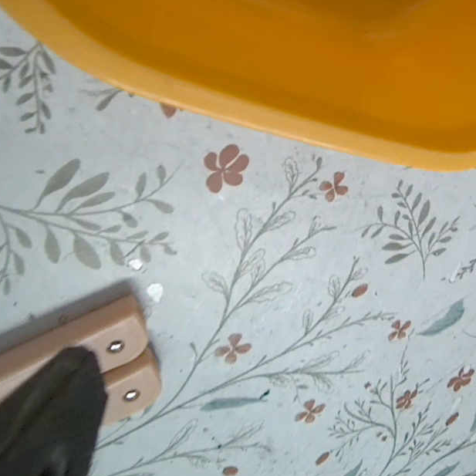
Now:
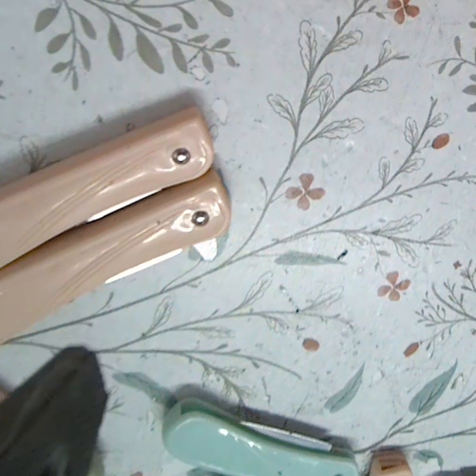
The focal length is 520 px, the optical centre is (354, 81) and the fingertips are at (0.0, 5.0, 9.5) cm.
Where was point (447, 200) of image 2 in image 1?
[362, 336]
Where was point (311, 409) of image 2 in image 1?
out of view
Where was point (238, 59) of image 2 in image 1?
[176, 248]
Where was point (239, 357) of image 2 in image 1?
out of view
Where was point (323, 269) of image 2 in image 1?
[246, 408]
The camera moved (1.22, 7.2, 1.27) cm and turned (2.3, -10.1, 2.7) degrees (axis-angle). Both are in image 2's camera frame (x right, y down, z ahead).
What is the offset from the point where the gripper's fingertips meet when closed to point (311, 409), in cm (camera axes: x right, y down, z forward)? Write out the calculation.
In image 1: out of view, so can't triangulate
Depth ≈ 23.4 cm
Right of the camera ≈ -1.9 cm
Down from the camera ≈ 13.9 cm
Offset = (right, down, depth) - fingertips = (-1.9, 13.9, 23.4) - (0.0, 5.0, 9.5) = (-1.9, 8.9, 13.9) cm
Between the fingers? no
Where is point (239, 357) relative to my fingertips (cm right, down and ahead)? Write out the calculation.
In image 1: out of view, so can't triangulate
Depth ≈ 21.5 cm
Right of the camera ≈ -4.7 cm
Down from the camera ≈ 10.7 cm
Offset = (right, down, depth) - fingertips = (-4.7, 10.7, 21.5) - (0.0, 5.0, 9.5) = (-4.7, 5.7, 12.0) cm
Between the fingers? no
